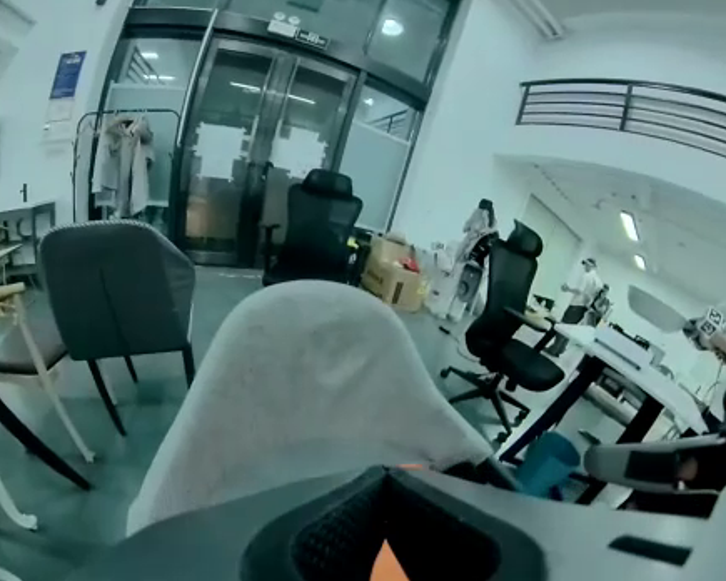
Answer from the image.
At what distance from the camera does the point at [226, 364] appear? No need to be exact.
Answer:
0.3 metres.
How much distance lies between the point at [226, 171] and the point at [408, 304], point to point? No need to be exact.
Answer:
2.4 metres.
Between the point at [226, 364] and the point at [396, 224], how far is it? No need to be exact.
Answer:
3.3 metres.
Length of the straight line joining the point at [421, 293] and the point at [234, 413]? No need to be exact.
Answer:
2.7 metres.
